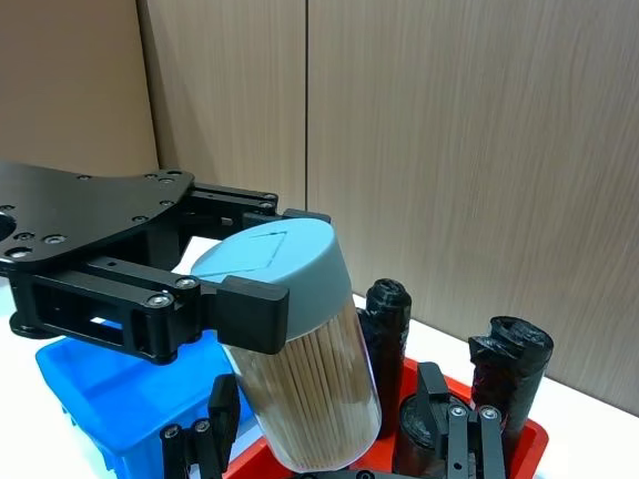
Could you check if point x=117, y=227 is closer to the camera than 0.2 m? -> Yes
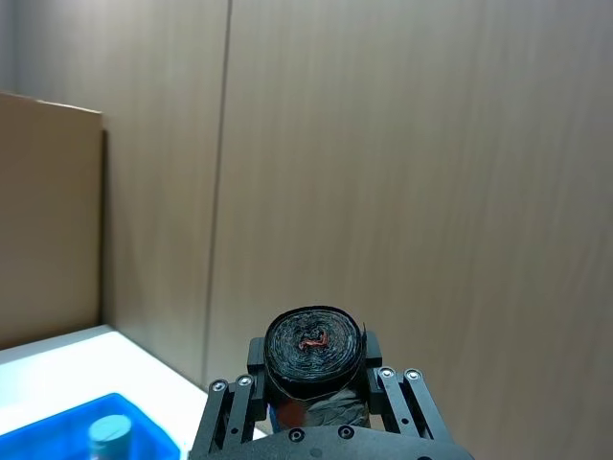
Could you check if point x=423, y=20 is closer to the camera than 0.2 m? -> No
